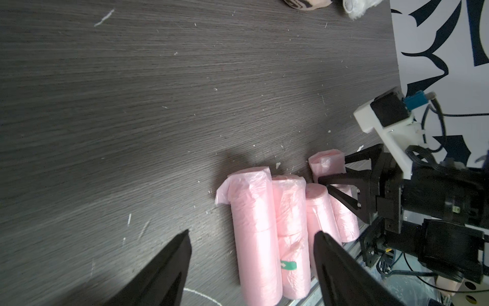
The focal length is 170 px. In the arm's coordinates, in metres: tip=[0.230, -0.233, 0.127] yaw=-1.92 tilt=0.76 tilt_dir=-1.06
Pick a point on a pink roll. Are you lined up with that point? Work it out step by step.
Pink roll: at (289, 185)
Where the gripper would land if it went straight down: (196, 203)
Offset right in the picture: about 0.100 m
Offset up in the picture: about 0.016 m
Picture right, in the arm's axes = (cos(yaw), sin(yaw)) = (cos(-1.92), sin(-1.92)) = (-0.342, -0.940)
Picture up, in the arm's axes = (-sin(yaw), cos(yaw)) = (0.940, -0.342)
Move = offset right * picture right + offset up * picture up = 0.100 * (-0.342, -0.940) + 0.016 * (0.940, -0.342) = (-0.019, -0.099) m
Goal = tip + move = (0.230, -0.233) + (-0.019, -0.099) = (0.211, -0.332) m
Length of the move = sqrt((-0.019)^2 + (-0.099)^2) = 0.101 m
Lined up (within 0.02 m)? 0.101 >= 0.02, so no
